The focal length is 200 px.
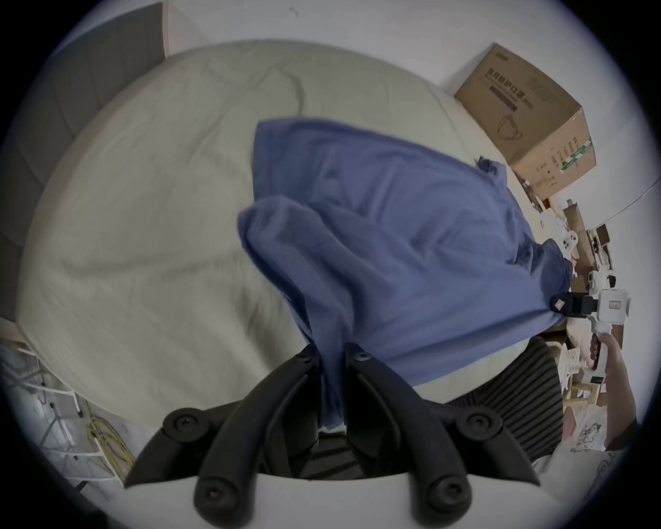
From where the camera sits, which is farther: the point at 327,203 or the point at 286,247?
the point at 327,203

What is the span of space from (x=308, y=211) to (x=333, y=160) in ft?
0.292

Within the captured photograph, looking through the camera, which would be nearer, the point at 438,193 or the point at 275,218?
the point at 275,218

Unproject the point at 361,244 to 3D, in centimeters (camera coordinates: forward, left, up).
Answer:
(18.3, -2.9, 2.0)

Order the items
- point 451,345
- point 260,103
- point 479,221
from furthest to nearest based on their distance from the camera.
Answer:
point 479,221 > point 260,103 > point 451,345

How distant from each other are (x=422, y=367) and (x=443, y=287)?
0.306ft

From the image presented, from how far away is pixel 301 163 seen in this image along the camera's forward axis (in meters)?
0.202

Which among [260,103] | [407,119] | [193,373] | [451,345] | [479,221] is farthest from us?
[407,119]

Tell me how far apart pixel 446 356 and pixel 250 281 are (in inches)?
8.20

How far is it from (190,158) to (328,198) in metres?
0.173

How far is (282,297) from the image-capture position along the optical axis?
15.1 centimetres

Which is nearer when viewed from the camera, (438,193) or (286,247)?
(286,247)

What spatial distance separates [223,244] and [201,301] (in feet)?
0.171

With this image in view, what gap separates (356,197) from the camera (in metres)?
0.202

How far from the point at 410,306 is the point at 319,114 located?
0.295 metres

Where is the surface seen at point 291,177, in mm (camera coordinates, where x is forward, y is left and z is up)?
(193, 42, 94)

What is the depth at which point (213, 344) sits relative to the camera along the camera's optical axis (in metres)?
0.126

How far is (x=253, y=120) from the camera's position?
20.8 cm

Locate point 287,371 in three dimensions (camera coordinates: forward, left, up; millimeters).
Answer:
(77, 19, -47)

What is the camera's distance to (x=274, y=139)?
0.201 metres

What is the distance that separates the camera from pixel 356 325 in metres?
0.161

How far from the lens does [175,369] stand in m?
0.110

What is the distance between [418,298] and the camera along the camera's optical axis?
18.9cm
